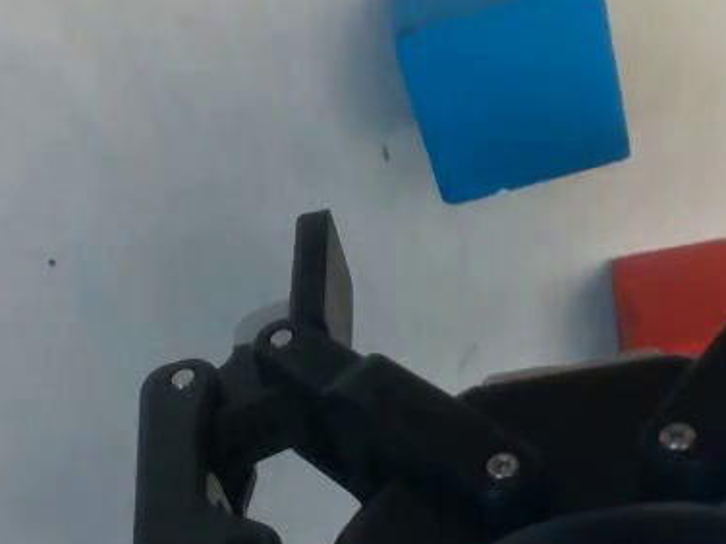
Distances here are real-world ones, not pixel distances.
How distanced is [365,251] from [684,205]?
100 mm

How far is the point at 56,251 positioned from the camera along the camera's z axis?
1.235ft

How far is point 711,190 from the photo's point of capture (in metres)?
0.36

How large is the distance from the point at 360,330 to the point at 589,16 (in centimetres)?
15.1

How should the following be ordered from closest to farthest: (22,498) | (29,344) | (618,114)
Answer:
(618,114), (29,344), (22,498)

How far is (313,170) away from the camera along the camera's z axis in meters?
0.36

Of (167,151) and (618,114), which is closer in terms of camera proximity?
(618,114)

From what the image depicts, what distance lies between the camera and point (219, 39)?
335mm

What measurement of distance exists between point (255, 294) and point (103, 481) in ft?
0.35

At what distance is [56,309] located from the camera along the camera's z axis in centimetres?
39.0

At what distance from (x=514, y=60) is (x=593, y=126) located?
27mm

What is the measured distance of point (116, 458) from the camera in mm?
429

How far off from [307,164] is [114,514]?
0.564 feet

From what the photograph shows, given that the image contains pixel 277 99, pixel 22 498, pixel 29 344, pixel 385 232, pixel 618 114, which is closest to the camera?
pixel 618 114

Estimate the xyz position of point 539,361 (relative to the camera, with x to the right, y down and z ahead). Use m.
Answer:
(0.061, 0.031, 0.399)

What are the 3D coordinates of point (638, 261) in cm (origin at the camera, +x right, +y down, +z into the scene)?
(8.7, -0.3, 37.2)

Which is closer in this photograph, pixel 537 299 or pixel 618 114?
pixel 618 114

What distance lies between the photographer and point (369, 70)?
0.34 meters

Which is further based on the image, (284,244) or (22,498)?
(22,498)

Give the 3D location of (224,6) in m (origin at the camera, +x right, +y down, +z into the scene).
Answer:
(-0.037, -0.072, 0.329)

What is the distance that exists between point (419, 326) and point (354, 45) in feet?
0.33

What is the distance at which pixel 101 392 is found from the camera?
0.41 meters

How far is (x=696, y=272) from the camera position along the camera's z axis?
0.36 m
